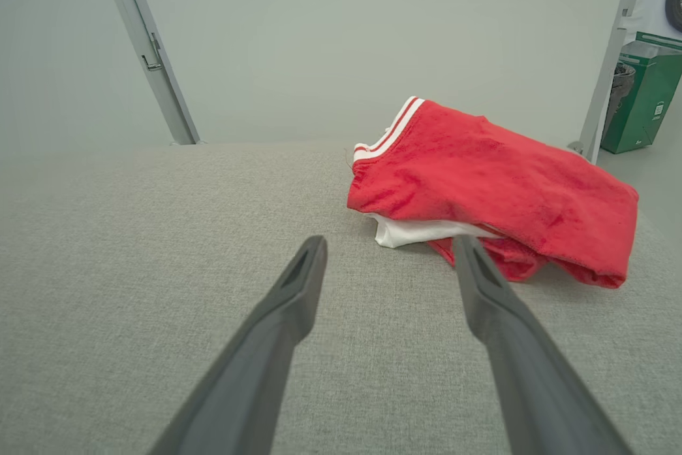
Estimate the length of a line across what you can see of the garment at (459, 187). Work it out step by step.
Physical size ≈ 20.3 cm
Endpoints: (353, 158), (634, 235)
Size in the image = √((634 − 353)² + (235 − 158)²) = 291 px
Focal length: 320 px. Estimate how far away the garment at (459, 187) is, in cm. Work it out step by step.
Distance from the camera = focal length × physical size / size in the image = 320 × 20.3 / 291 = 22.3 cm
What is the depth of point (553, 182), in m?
0.222
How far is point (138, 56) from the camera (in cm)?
63.9
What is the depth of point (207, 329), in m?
0.209
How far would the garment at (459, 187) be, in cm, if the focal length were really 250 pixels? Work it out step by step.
Distance from the camera = focal length × physical size / size in the image = 250 × 20.3 / 291 = 17.4 cm
